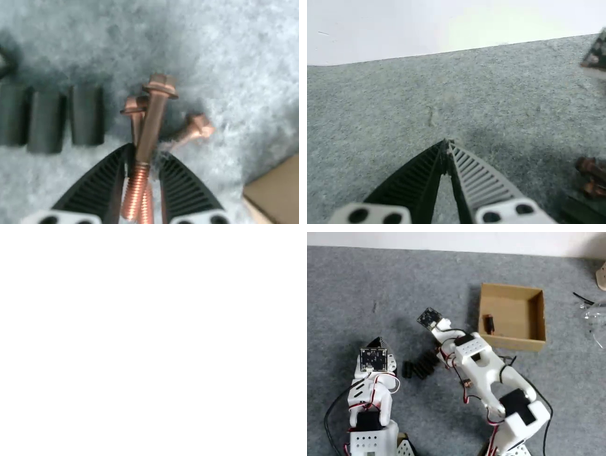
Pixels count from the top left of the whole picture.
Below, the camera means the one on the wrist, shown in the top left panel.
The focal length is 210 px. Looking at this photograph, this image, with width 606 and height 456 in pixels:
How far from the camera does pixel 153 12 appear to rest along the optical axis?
12.4cm

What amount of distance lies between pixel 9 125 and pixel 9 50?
1.68 inches

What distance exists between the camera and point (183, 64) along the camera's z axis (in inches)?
5.12

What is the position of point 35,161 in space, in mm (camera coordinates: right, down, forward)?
(-71, 29, 127)

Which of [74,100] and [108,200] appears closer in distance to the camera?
[108,200]

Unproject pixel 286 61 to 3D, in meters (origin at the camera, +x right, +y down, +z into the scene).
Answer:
(0.087, -0.034, 0.139)

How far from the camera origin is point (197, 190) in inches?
3.60

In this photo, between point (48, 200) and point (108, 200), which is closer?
point (108, 200)

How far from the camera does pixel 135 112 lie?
11.5cm

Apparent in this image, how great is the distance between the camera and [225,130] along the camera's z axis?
13.8 centimetres

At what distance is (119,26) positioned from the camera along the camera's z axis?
4.83 inches

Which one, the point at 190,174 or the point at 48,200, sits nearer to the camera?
the point at 190,174

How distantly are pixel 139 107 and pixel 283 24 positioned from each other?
0.109 m

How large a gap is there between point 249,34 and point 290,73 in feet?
0.126

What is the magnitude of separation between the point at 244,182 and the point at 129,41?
11.9 cm

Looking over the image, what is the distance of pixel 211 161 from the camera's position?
13.9 centimetres

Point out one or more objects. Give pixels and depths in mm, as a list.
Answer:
- copper bolt (151, 117): 106 mm

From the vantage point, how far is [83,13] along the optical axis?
0.120 m
